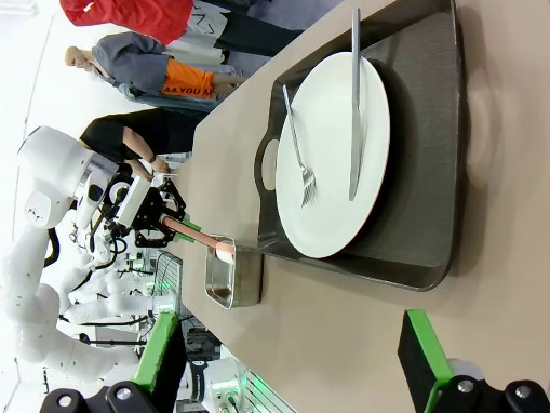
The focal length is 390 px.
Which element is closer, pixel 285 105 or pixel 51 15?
pixel 285 105

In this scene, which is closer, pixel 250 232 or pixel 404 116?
pixel 404 116

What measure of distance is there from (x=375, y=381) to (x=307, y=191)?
10.12 inches

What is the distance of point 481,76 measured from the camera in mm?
295

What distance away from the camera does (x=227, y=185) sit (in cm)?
90.1

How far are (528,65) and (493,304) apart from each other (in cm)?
19.3

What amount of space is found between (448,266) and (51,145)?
0.60 metres

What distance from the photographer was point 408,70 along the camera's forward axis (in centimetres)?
38.0

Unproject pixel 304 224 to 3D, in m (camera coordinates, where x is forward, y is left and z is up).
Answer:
(0.514, -0.038, -0.023)

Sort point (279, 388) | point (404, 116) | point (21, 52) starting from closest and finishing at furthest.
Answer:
point (404, 116)
point (279, 388)
point (21, 52)

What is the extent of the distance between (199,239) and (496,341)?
1.761 feet

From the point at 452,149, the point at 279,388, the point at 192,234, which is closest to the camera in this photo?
the point at 452,149

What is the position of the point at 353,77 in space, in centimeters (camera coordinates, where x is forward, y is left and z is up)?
(41.6, -8.6, 14.5)

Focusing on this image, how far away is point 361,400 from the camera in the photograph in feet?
1.29

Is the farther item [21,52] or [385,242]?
[21,52]

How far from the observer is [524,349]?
23.2 cm

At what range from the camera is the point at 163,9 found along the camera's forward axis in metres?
2.06

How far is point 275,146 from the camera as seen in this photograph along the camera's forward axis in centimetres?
65.8

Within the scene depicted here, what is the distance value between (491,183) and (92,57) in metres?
3.20

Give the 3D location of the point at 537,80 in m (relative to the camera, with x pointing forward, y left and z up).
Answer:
(0.243, -0.200, 0.099)

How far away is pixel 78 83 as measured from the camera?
14.596 ft

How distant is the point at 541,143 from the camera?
23.9 centimetres

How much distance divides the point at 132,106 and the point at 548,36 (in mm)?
5103
